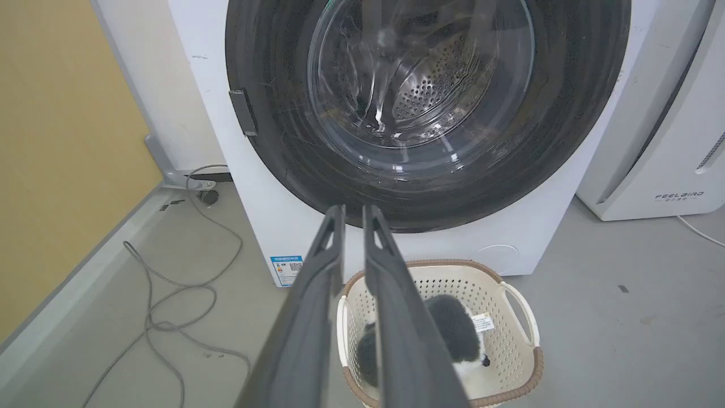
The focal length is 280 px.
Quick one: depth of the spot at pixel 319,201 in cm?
45.6
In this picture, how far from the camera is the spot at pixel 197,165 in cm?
105.5
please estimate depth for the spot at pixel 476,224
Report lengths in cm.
53.1
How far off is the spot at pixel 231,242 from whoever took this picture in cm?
83.8
